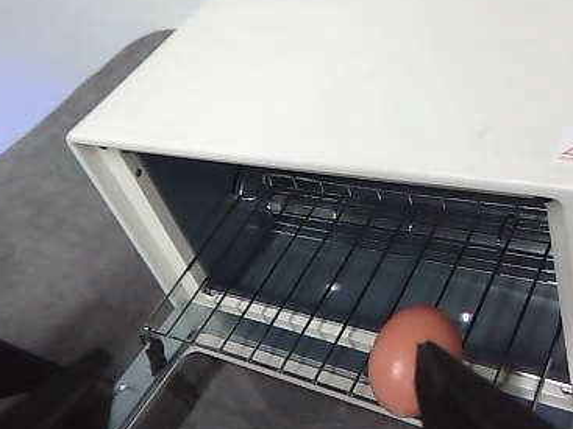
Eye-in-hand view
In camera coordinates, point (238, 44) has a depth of 44 centimeters.
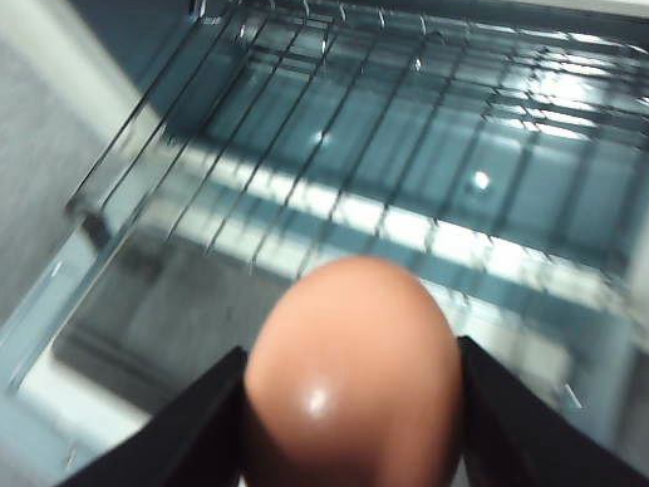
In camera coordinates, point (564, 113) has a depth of 30 centimeters.
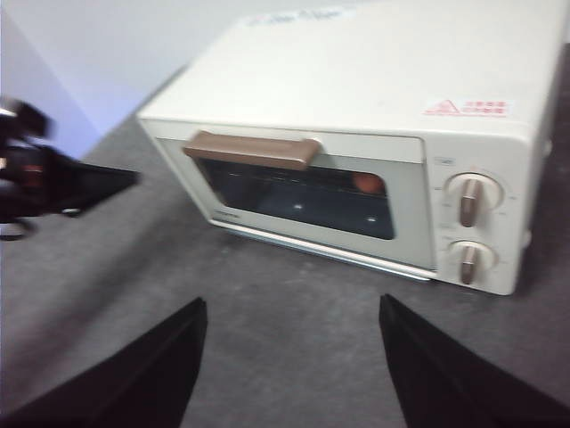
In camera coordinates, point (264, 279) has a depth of 48 centimeters.
